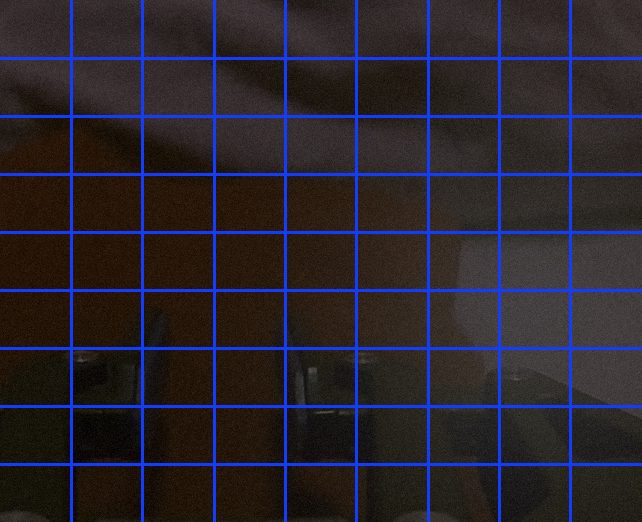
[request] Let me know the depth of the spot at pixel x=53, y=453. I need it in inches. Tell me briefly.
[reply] Somewhere near 2.8 inches.
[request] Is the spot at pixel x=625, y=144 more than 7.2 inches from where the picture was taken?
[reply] yes
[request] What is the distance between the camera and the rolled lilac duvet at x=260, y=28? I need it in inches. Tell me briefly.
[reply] Estimated at 13.0 inches.
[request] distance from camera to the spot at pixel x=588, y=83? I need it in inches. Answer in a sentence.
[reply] It's 12.0 inches away.
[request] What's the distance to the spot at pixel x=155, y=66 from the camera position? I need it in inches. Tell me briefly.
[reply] Around 13.1 inches.
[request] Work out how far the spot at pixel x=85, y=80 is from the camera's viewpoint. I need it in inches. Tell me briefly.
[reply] Approximately 12.9 inches.
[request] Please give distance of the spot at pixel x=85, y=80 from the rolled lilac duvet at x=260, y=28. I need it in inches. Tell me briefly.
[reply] 3.6 inches or so.
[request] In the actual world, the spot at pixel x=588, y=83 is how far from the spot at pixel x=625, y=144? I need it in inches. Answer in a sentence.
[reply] The distance is about 1.4 inches.
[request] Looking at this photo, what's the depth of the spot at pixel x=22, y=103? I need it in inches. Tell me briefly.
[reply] Roughly 12.7 inches from the viewpoint.
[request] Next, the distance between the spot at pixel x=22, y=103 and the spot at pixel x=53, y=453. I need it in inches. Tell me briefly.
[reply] 11.7 inches
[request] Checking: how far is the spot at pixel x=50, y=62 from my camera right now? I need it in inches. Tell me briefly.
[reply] 13.1 inches from the camera.
